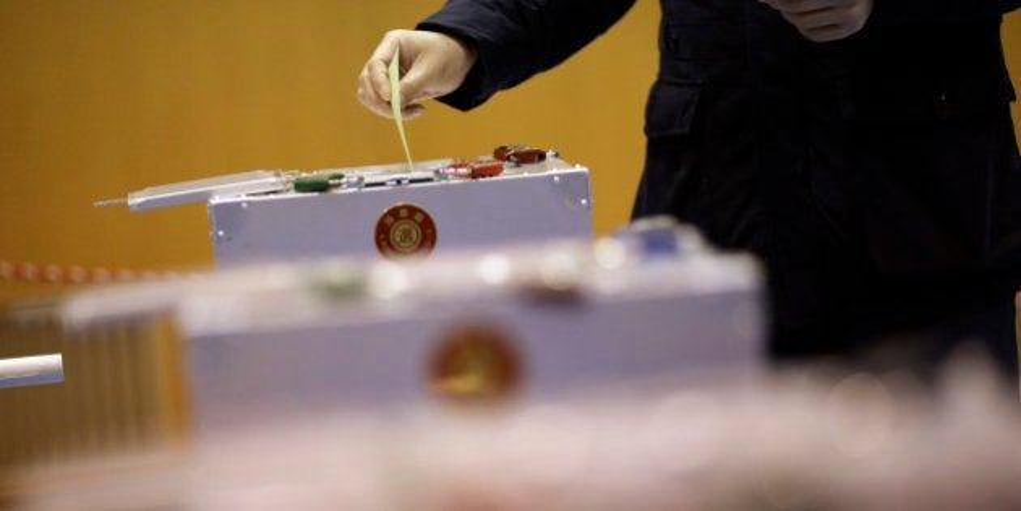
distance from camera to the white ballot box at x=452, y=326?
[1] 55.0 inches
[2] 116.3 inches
1

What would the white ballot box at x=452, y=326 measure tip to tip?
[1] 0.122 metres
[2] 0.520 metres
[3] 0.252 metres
2

